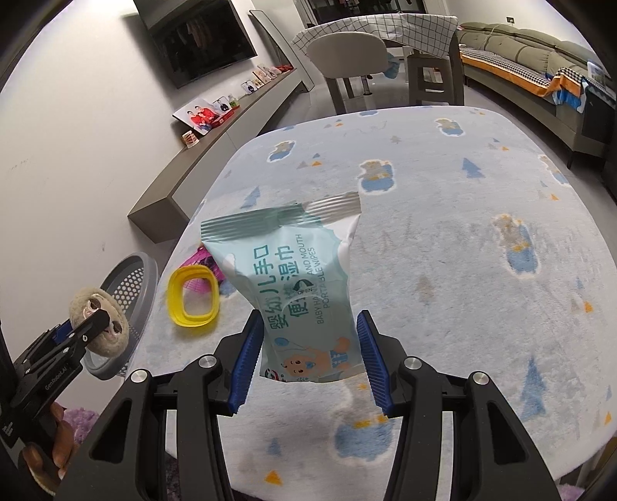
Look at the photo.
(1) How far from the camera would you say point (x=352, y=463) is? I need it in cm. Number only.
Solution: 13.3
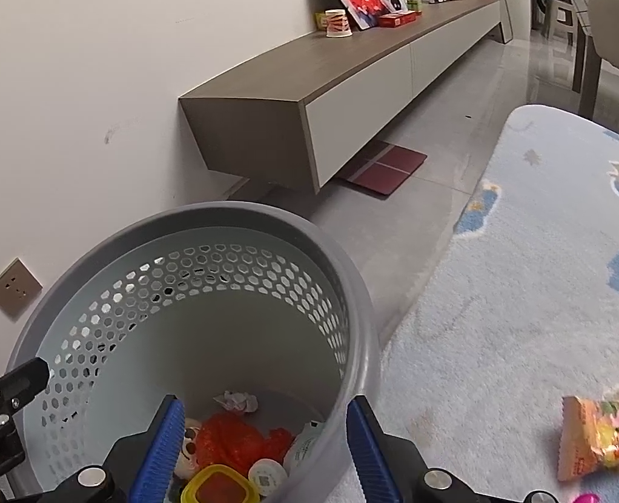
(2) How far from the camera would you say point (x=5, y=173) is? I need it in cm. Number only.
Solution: 47.8
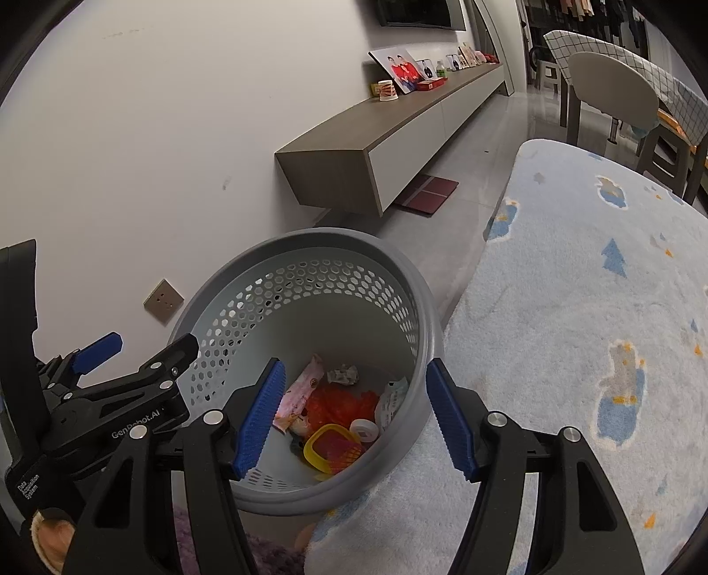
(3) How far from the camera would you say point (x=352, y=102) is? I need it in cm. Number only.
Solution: 84.3
